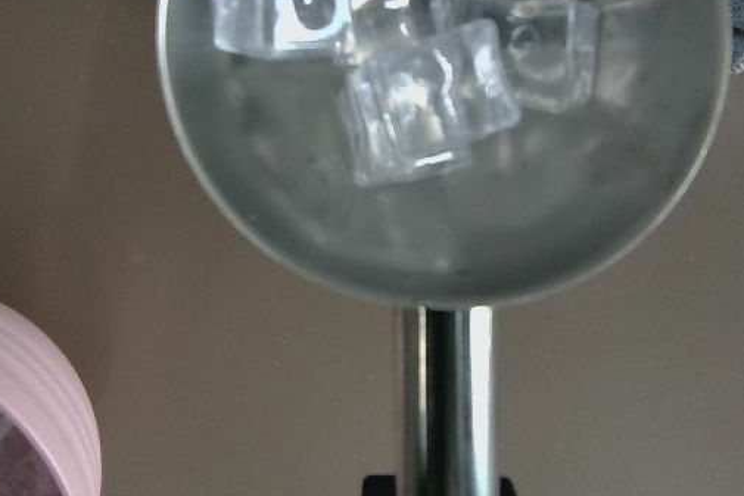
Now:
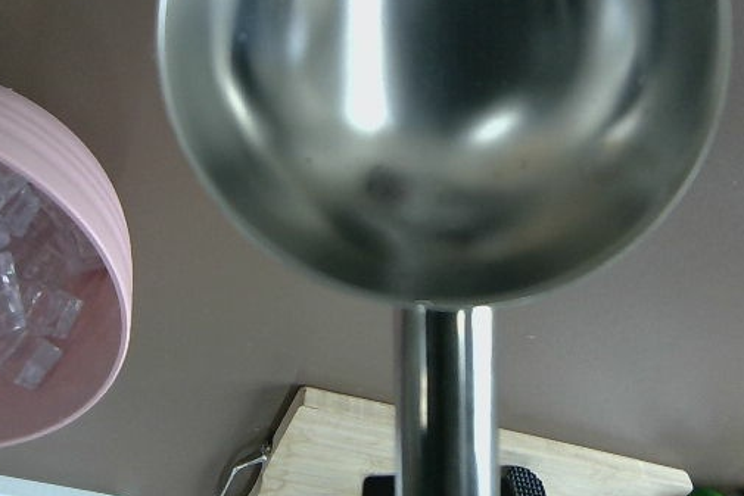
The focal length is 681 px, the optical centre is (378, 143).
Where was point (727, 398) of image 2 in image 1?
out of view
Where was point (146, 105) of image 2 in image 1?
[132, 309]
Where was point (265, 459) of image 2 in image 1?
out of view
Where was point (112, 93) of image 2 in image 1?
[99, 298]
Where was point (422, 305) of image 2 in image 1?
on the gripper
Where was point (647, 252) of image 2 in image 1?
[683, 459]
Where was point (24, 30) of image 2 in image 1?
[17, 238]
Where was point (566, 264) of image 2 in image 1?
on the gripper
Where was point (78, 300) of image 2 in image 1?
out of view
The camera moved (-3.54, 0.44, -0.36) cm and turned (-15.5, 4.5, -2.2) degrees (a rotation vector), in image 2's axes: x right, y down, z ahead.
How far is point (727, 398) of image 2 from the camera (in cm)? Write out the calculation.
Match in image 1: out of view, so can't triangulate
Depth by eye: about 50.3 cm
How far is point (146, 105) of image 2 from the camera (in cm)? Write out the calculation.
Match in image 1: (132, 309)
Lens distortion: small
Corrected for the turn = (132, 309) rotated by (15.5, -4.5, 2.2) degrees = (74, 113)
Parallax in x = 74 - 146 = -72 px
Pixels from centre = 74 - 378 = -304 px
Depth = (focal length * move right - pixels from centre * move ahead) / parallax = (681 * (-3.54) - (-304) * (-0.36)) / (-72) = (-2410.74 - 109.44) / (-72) = -2520.18 / (-72) = 35.0 cm
